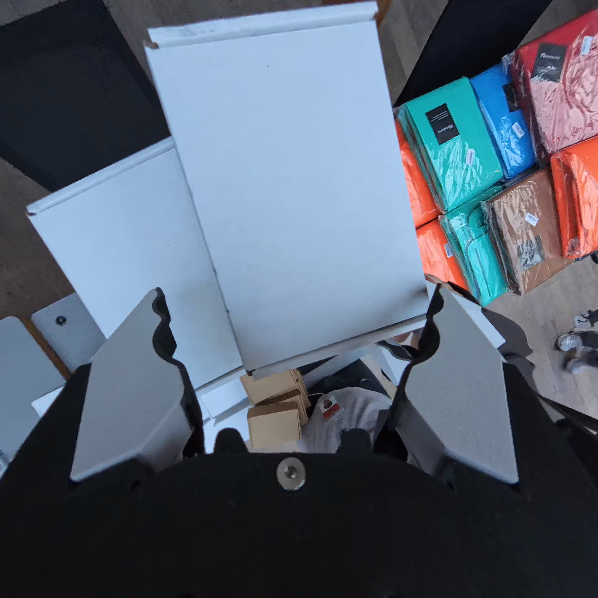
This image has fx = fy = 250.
Find out if the point at (x=211, y=94) is farther than 7 cm from the camera
yep

Quick one: depth of the point at (x=377, y=242)?
12.8 cm

Compute the depth of the point at (x=325, y=446) in camera coordinates.
69.1 cm

Estimate the depth separation of the point at (x=486, y=316) relative to the point at (x=196, y=34).
7.0 cm

Please tell me whether the point at (x=336, y=368) or the point at (x=171, y=253) is farther from the camera.
the point at (x=336, y=368)

how far the point at (x=211, y=94) from the point at (x=325, y=446)
77.3 cm

